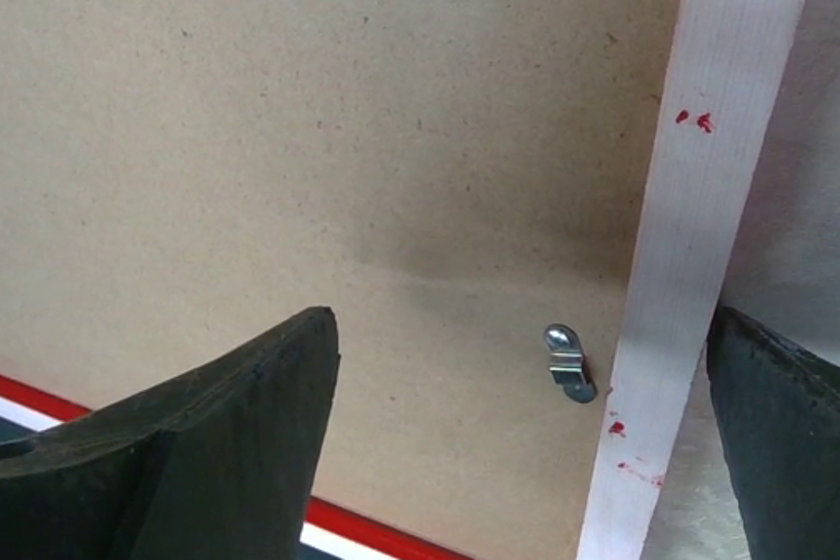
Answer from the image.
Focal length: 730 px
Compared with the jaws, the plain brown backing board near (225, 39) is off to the left.
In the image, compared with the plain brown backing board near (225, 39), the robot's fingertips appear lower.
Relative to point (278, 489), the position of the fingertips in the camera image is higher.
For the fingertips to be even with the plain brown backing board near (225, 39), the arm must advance 47 millimeters.
